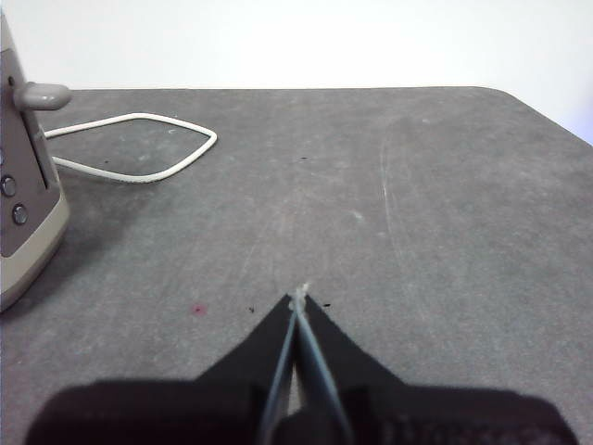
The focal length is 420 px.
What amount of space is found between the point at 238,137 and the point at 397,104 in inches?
10.83

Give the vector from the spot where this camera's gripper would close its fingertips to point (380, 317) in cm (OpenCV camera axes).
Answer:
(5.2, 4.0, 15.0)

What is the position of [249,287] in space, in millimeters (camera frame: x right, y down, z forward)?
(-40, 49, 306)

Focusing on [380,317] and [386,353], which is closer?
[386,353]

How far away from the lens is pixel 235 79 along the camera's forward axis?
2.341 feet

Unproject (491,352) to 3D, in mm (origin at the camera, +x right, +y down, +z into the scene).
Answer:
(117, 82, 261)

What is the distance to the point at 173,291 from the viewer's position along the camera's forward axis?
30.1 cm

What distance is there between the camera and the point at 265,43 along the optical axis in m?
0.683

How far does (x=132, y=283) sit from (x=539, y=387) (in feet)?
0.900

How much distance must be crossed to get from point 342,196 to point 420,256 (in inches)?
4.41

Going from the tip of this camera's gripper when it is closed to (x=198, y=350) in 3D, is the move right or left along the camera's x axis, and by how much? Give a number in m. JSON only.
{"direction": "left", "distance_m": 0.065}

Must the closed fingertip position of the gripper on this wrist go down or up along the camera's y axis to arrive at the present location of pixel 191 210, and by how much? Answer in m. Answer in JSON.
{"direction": "up", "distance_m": 0.035}

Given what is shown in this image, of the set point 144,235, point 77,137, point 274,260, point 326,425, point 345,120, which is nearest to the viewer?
point 326,425

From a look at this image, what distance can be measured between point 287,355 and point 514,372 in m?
0.204

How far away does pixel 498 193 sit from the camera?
1.411ft

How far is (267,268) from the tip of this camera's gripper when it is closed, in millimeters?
194

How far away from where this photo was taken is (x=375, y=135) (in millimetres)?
554

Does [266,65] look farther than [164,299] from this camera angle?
Yes

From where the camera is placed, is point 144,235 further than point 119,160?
No

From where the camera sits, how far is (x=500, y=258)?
1.116 feet

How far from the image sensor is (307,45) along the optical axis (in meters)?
0.690

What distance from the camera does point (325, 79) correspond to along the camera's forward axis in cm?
72.1

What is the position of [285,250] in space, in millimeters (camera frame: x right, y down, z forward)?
(-15, 25, 344)

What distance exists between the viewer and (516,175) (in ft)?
1.519

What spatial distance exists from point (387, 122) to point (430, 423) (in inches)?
22.66

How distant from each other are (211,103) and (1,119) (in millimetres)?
422

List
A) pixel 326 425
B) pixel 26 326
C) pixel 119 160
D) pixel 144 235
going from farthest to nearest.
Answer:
pixel 119 160 > pixel 144 235 > pixel 26 326 > pixel 326 425
